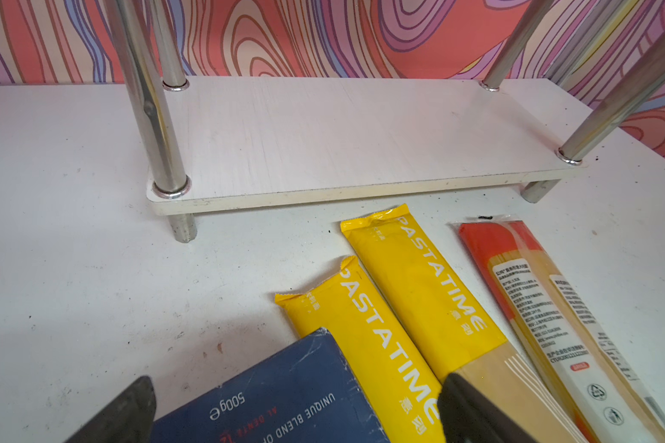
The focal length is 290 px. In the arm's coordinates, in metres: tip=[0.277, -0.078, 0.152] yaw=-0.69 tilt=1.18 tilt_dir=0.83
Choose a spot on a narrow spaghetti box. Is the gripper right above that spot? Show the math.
Narrow spaghetti box: at (285, 430)
Where the gripper would land: (274, 432)
Gap right in the picture ~ 0.006 m
Gap up in the picture ~ 0.001 m
Picture right, in the arm's axes = (cos(yaw), sin(yaw)) = (cos(-0.69), sin(-0.69)) = (0.771, -0.637)
Picture up, in the arm's axes = (-sin(yaw), cos(yaw)) = (0.637, 0.771)
Move = gap right * picture right + gap up * picture up = 0.006 * (0.771, -0.637) + 0.001 * (0.637, 0.771) = (0.005, -0.003) m
New position = tip + move = (0.277, -0.078) + (0.005, -0.003) = (0.282, -0.081) m
Distance to move = sqrt(0.005**2 + (-0.003)**2) = 0.006 m
Lined up (within 0.02 m)? 0.006 < 0.02, so yes
